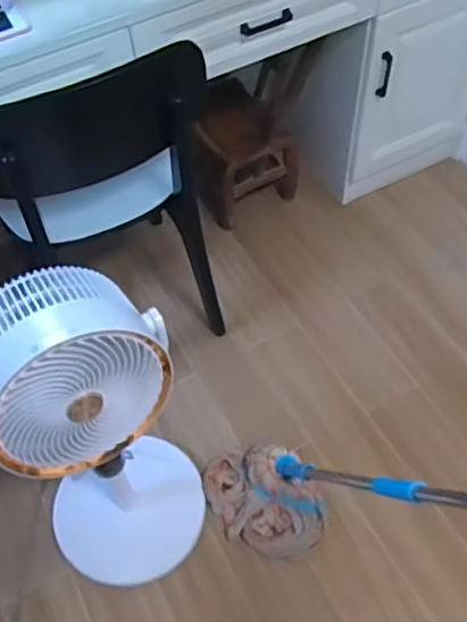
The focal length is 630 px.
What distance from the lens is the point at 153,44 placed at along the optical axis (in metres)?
1.221

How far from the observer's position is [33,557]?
128.8cm

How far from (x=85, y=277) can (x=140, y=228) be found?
1131 mm

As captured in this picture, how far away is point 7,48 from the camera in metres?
1.165

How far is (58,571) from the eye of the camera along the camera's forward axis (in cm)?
127.4

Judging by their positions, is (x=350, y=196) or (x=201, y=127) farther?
(x=350, y=196)

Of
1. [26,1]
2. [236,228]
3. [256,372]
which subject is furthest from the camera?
[236,228]

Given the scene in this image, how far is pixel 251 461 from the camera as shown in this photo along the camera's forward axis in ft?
4.532

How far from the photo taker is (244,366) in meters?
1.593

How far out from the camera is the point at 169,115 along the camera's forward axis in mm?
1112

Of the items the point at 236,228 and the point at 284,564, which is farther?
the point at 236,228

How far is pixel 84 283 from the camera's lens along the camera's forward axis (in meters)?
0.920

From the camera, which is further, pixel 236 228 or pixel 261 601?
pixel 236 228

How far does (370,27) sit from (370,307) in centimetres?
67.6

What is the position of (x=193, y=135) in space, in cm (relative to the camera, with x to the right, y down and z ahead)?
(-10.7, -46.6, 170.2)

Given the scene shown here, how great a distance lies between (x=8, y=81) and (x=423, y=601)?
4.264 feet

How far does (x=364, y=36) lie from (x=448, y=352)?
0.786 m

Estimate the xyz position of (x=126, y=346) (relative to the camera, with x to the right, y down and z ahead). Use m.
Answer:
(-0.145, 0.049, 0.851)

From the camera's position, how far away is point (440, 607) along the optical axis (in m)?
1.261

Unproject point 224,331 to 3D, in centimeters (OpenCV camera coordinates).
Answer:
(-2.4, 5.6, 165.3)

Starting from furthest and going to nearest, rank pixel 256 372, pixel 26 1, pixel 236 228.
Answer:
1. pixel 236 228
2. pixel 256 372
3. pixel 26 1

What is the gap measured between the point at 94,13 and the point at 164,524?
102.7 centimetres

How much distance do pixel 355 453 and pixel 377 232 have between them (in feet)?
2.376
